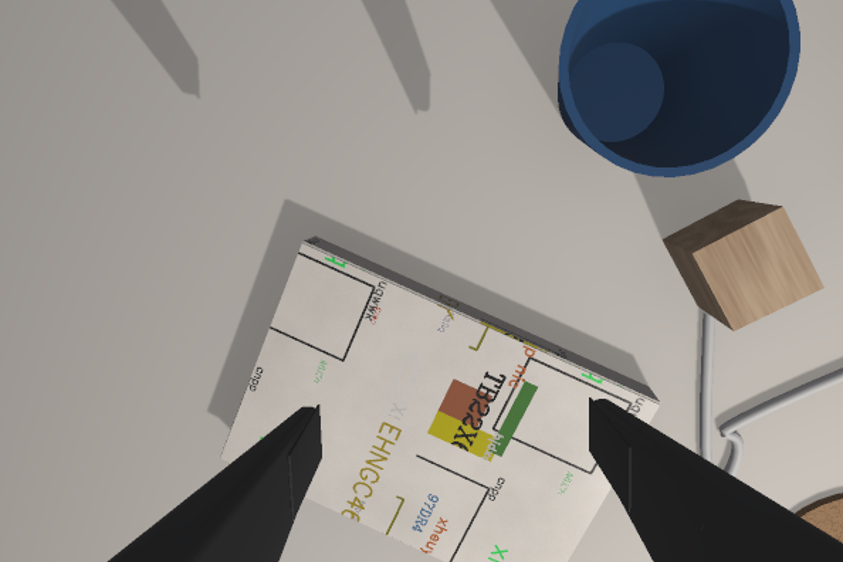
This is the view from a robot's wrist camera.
Is the cup seen at (679, 56) located on the left relative to the gripper in this image? Reply YES or NO.
NO
how far is the block seen at (742, 263) off the gripper line vertically in the hand cam
Up by 4.7 cm
How should I move — left/right, up/down — so the gripper aims at the spot at pixel (23, 125)?
Left by 22.1 cm; up by 11.2 cm
Find the left/right offset of the spot at pixel (383, 315) relative to the tips of the gripper.
Left by 3.1 cm
